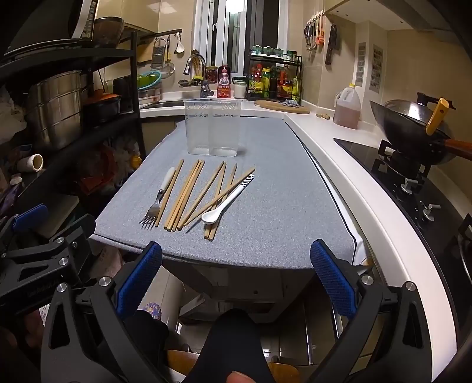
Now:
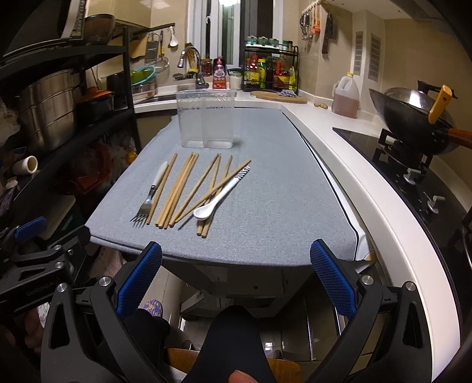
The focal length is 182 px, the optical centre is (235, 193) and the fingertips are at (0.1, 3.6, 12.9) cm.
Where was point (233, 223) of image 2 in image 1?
[238, 227]
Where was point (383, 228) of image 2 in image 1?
[379, 235]
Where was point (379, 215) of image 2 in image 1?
[376, 223]
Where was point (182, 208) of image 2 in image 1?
[189, 212]
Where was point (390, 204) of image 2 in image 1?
[387, 212]
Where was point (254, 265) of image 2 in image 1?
[258, 267]
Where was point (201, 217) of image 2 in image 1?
[208, 222]
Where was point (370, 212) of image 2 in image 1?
[368, 219]
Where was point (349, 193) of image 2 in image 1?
[348, 202]
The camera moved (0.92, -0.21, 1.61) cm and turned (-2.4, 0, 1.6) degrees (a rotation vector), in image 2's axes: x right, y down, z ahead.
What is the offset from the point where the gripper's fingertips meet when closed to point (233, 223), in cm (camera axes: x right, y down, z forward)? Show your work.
In image 1: (238, 227)
Lens distortion: small
With the camera's turn undone = (238, 227) rotated by (2.4, 0, -1.6) degrees = (239, 219)
Parallax in x = 239 − 233 = 6 px, too small to triangulate
Depth by eye ≈ 26.3 cm
Right of the camera = (x − centre x) × depth / focal length = (233 − 235) × 26.3 / 182 = -0.3 cm
Down from the camera = (y − centre y) × depth / focal length = (223 − 193) × 26.3 / 182 = 4.3 cm
From the fingertips = (right, down, depth) − fingertips = (-0.3, 4.3, 26.3) − (0.1, 3.6, 12.9) = (-0.4, 0.7, 13.4) cm
Would closing now pinch that exact spot? no
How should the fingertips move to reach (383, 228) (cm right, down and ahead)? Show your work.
In image 1: (379, 235)
Lens distortion: too large to triangulate
Depth by eye ≈ 18.9 cm
Right of the camera ≈ 20.7 cm
Down from the camera ≈ 4.9 cm
From the fingertips = (right, down, depth) − fingertips = (20.7, 4.9, 18.9) − (0.1, 3.6, 12.9) = (20.6, 1.3, 6.0) cm
Would closing now pinch that exact spot? no
